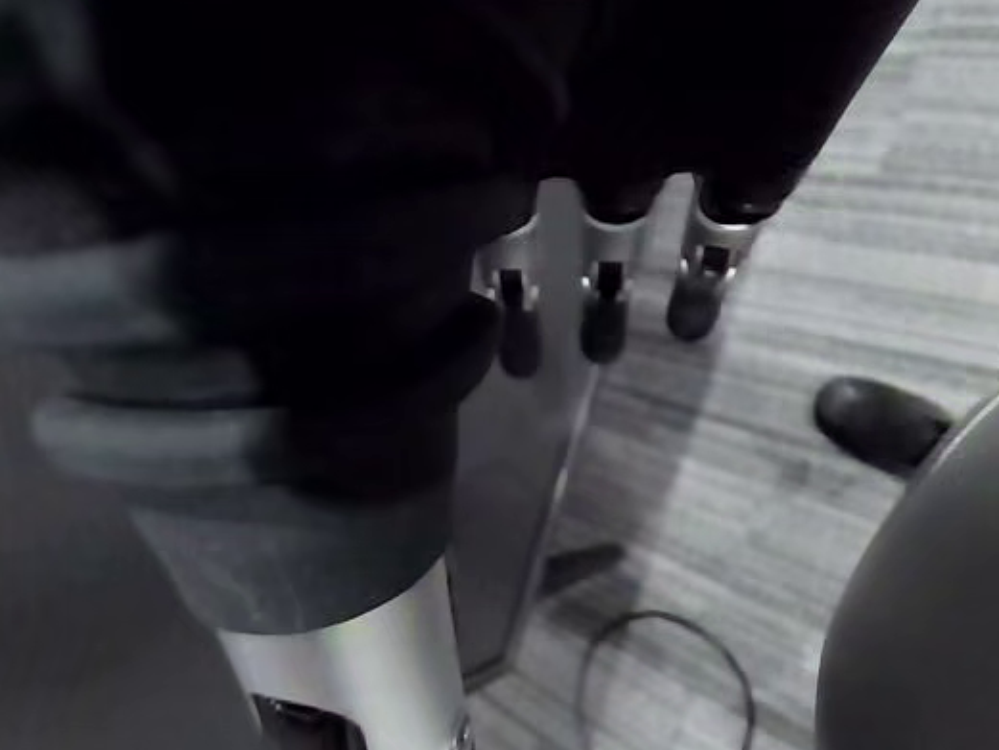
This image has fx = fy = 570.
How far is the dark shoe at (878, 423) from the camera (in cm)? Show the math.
Real size ≈ 7.1 cm
Endpoints: (864, 461), (893, 388)
Size in the image = sqrt((893 - 864)^2 + (461 - 388)^2) = 79 px
Depth = focal length * real size / size in the image = 570 * 7.1 / 79 = 51.2 cm
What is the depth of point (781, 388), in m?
0.57
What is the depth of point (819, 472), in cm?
55.3
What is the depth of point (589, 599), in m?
0.67
